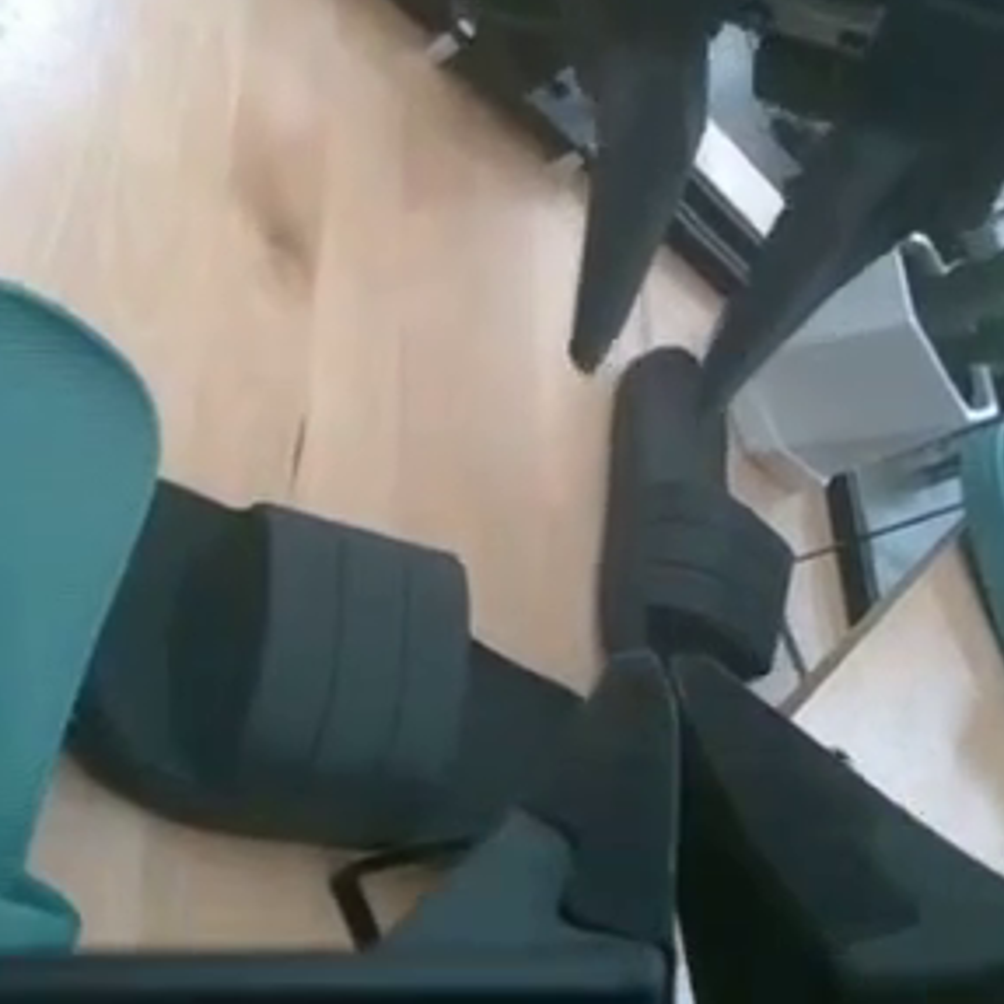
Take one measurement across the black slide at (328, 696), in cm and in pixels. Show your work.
Real size: about 9.2 cm
Edge pixels: (289, 841), (374, 534)
Apparent size = sqrt((374 - 289)^2 + (841 - 534)^2) = 319 px
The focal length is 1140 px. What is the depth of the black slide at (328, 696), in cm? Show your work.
Distance from the camera = focal length * real size / apparent size = 1140 * 9.2 / 319 = 32.9 cm
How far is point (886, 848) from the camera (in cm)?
6.6
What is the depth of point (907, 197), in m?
0.188
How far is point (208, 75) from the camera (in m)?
0.419
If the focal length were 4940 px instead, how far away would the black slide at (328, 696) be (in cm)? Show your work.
Distance from the camera = focal length * real size / apparent size = 4940 * 9.2 / 319 = 142.5 cm
